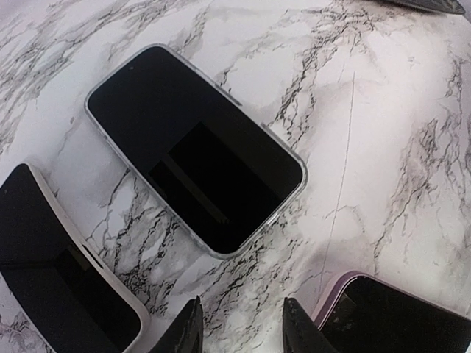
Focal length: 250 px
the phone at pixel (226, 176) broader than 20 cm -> no
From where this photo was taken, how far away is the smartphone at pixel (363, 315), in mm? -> 109 mm
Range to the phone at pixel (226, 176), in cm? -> 13.7 cm
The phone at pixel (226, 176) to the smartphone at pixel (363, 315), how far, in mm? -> 109 mm
